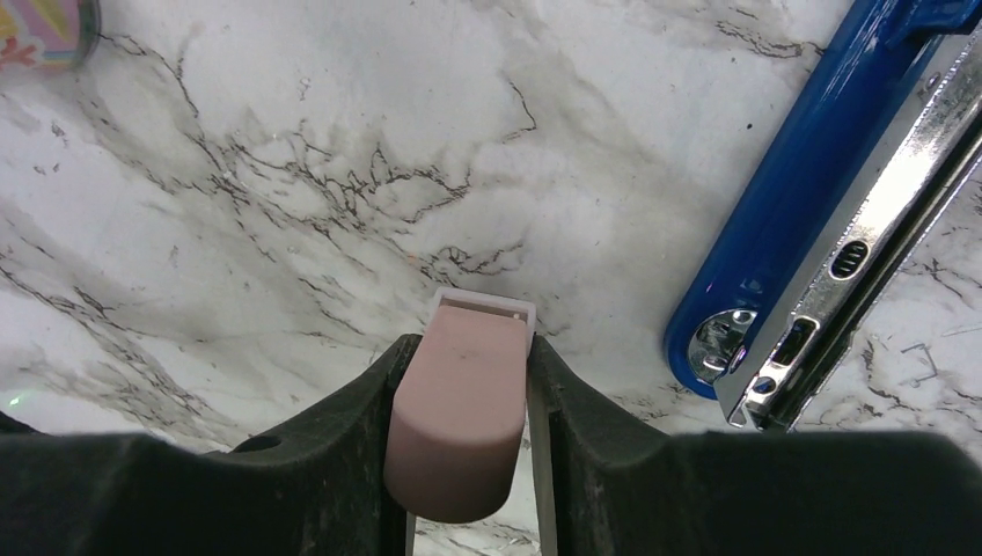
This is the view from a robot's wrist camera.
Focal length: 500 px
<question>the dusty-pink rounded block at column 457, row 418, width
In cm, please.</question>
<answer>roughly 2.5cm</answer>
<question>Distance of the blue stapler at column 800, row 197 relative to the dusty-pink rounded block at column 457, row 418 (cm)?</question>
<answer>roughly 9.8cm</answer>
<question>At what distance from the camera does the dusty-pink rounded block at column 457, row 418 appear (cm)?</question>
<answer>roughly 9.3cm</answer>
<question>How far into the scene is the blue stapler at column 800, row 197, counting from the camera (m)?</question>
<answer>roughly 0.122m</answer>
